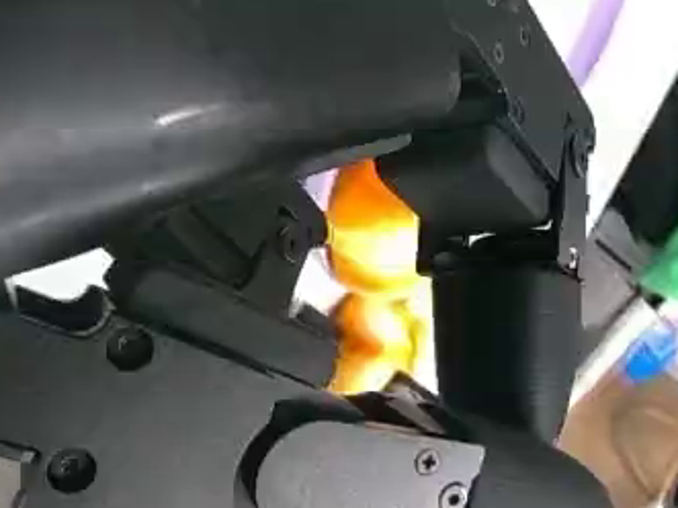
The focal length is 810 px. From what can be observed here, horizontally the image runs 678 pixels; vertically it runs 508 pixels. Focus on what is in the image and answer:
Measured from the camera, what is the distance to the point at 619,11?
0.391m

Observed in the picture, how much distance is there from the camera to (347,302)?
1.488 ft

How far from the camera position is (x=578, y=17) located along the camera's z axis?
1.285ft

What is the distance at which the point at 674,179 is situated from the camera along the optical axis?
95.7cm

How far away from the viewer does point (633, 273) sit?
3.440 ft
